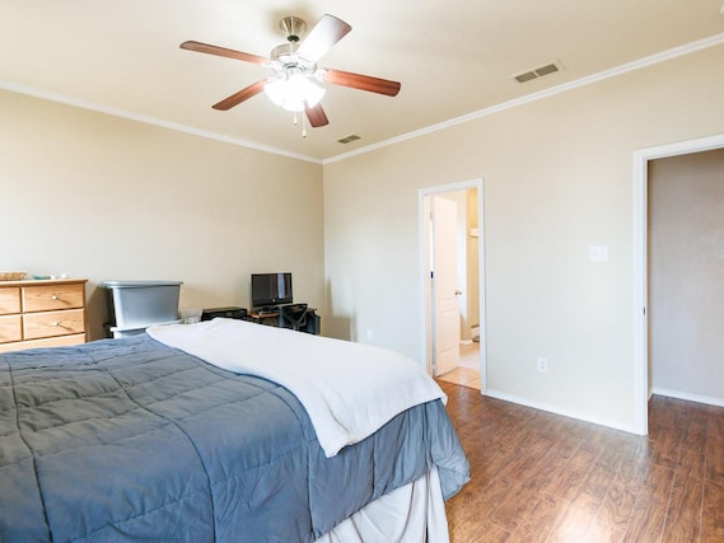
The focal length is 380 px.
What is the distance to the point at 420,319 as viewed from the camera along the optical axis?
4.15m

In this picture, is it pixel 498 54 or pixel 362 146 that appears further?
pixel 362 146

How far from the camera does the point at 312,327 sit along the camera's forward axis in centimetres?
446

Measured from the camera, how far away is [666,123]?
2681mm

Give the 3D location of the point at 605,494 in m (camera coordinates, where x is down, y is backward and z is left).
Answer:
(1.21, -2.09, -1.31)

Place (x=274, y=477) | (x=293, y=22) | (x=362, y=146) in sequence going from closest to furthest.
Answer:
(x=274, y=477) → (x=293, y=22) → (x=362, y=146)

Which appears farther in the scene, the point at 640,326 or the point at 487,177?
the point at 487,177

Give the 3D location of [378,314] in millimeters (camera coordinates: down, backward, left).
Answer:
(521, -4581, -193)

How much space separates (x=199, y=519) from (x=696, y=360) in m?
4.16

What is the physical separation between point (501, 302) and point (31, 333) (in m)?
3.69

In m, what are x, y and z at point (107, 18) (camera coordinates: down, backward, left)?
(-1.46, -2.15, 1.47)

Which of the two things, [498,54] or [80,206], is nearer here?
[498,54]

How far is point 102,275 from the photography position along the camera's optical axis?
328 centimetres

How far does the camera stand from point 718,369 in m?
3.31

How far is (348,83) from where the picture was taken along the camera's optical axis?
2190mm

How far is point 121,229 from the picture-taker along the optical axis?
3.40 metres

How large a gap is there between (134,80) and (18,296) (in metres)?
1.77

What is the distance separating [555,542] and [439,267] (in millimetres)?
2842

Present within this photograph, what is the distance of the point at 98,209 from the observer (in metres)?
3.27

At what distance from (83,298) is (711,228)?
5.13 metres

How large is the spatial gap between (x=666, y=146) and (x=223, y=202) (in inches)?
153

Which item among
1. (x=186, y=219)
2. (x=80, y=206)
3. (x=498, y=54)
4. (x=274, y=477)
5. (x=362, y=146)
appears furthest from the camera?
(x=362, y=146)

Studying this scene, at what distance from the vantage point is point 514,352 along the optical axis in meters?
3.46
